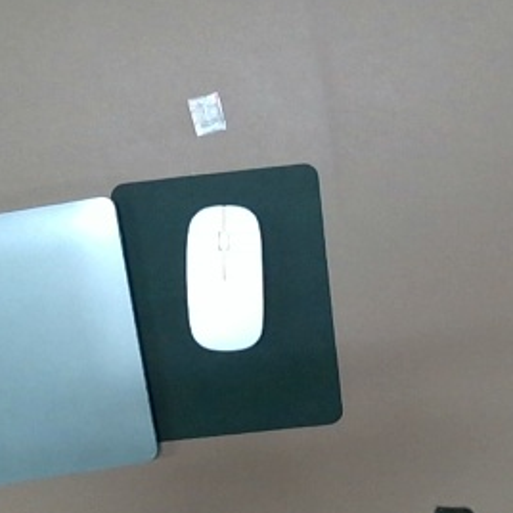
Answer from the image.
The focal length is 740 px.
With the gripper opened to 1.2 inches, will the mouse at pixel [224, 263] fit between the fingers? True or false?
False
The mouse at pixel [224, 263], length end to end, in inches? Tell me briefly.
Roughly 4.5 inches.
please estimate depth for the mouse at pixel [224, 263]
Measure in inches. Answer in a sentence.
That's 22.8 inches.
